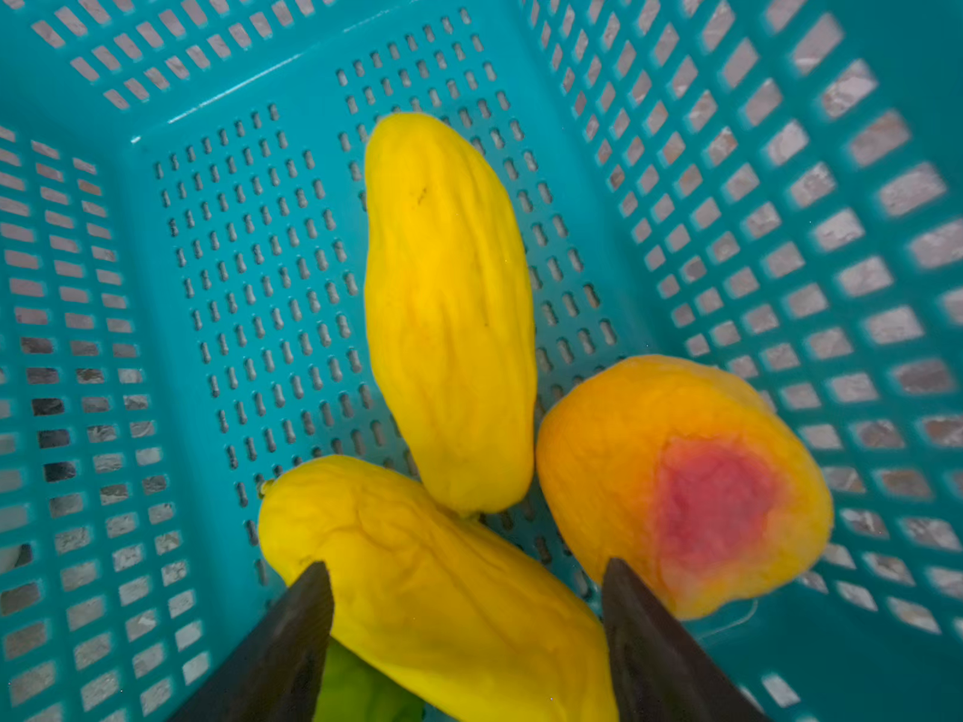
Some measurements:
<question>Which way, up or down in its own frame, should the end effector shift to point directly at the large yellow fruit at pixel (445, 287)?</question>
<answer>up</answer>
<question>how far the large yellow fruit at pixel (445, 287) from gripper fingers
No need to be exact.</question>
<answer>8 cm</answer>
